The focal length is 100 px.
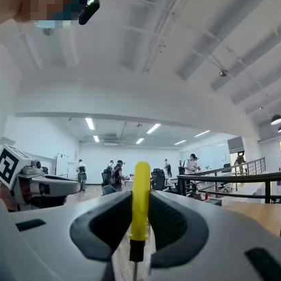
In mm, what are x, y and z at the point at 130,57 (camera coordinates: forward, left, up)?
(1908, 227, 1870)

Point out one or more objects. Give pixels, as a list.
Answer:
- screwdriver (139,205)

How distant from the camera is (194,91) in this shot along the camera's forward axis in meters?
2.689

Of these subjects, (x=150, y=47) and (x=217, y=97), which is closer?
(x=150, y=47)

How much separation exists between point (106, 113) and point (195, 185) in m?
1.851

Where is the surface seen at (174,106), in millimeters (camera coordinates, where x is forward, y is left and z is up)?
(2288, -820, 822)

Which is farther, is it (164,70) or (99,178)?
(99,178)

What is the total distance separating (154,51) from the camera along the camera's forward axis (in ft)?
5.473

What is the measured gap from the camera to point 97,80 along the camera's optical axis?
186.4 cm

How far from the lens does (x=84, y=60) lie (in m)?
1.793

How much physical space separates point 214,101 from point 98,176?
620.3 centimetres

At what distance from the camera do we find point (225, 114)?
302.8 centimetres

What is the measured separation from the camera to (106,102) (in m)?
1.812

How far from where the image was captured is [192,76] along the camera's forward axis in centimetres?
261.8

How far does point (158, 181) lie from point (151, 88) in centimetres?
216.1

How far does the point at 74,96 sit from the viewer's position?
165.9 centimetres

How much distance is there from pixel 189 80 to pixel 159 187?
10.339 ft
